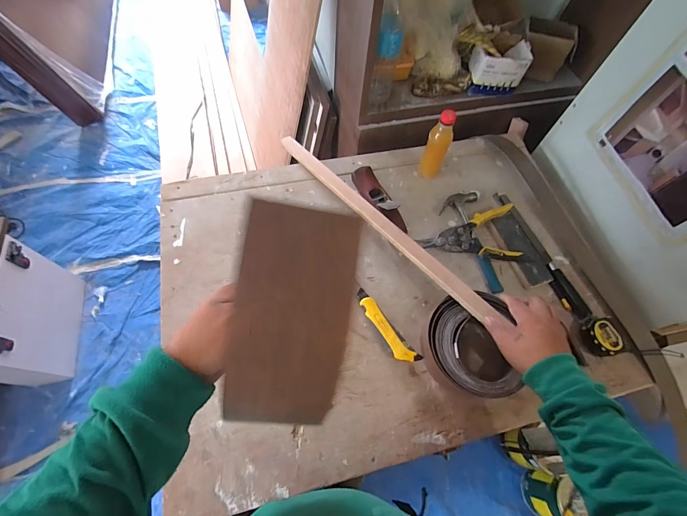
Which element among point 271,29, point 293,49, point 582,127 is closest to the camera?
point 582,127

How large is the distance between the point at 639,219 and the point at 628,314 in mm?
201

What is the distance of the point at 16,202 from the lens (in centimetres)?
150.9

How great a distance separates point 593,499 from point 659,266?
0.55 meters

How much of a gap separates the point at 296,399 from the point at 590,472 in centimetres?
38.6

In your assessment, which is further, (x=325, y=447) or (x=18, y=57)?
(x=18, y=57)

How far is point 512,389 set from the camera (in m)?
0.55

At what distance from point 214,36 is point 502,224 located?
2.28 meters

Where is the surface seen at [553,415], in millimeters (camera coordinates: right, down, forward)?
(258, 193, 402)

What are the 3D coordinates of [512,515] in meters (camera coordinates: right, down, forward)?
(0.576, 0.873, 1.111)

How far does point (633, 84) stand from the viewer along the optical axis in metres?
0.65

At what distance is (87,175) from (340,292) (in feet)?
6.59

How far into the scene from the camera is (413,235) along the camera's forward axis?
28.69 inches

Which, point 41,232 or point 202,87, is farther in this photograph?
point 202,87

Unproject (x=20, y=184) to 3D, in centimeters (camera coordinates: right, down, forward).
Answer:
(-156.8, -35.7, 158.5)

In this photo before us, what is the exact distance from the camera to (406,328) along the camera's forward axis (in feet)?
2.11

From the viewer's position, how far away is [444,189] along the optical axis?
0.81 meters

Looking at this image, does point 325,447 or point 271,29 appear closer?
point 325,447

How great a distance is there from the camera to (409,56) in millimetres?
863

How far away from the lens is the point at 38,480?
23.4cm

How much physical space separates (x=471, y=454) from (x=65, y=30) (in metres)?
2.84

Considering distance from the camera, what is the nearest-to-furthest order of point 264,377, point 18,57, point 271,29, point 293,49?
point 264,377 → point 293,49 → point 271,29 → point 18,57

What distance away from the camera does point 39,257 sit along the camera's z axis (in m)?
1.16
